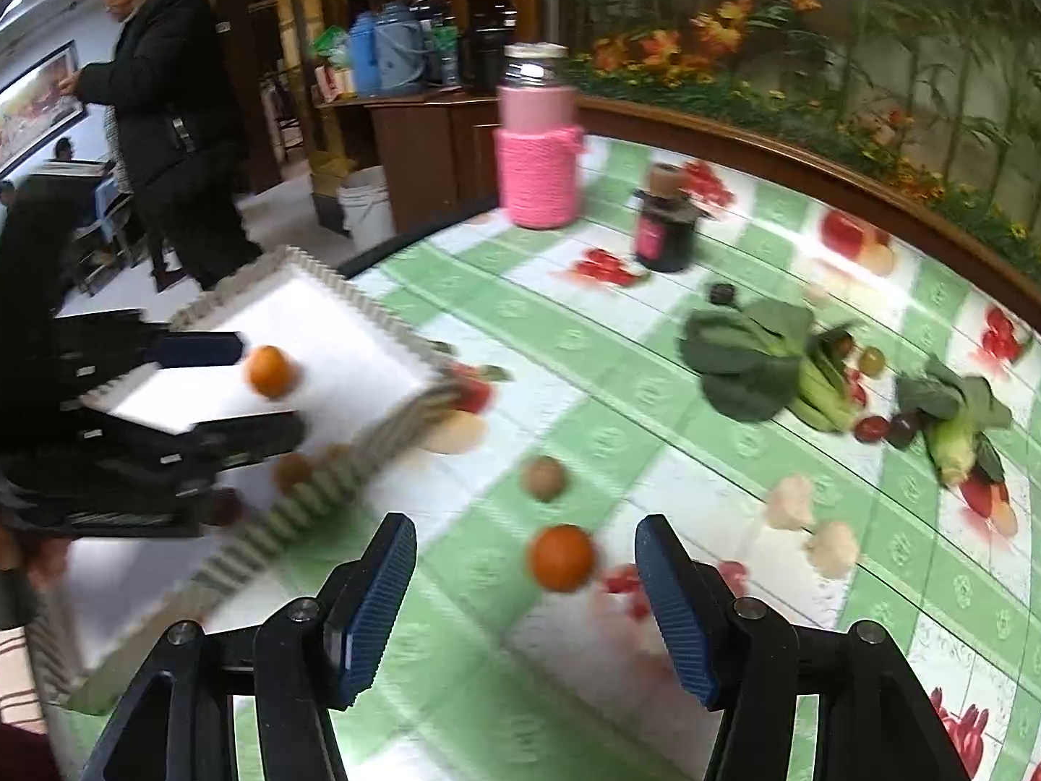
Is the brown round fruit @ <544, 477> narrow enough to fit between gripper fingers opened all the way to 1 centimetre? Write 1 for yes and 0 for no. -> 0
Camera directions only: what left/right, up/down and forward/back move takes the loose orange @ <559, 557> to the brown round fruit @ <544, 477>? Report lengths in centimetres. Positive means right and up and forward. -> (-0.5, 2.8, 3.8)
